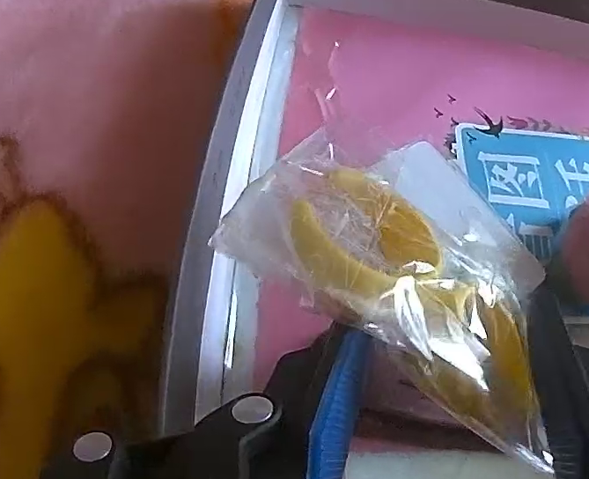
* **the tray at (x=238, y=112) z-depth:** 16.5cm
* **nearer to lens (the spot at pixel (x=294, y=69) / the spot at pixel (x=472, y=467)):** the spot at pixel (x=472, y=467)
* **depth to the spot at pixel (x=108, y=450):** 7.8cm
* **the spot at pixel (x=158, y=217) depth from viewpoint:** 17.6cm
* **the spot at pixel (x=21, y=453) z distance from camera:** 13.6cm
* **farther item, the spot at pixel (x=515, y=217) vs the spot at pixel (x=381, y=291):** the spot at pixel (x=515, y=217)
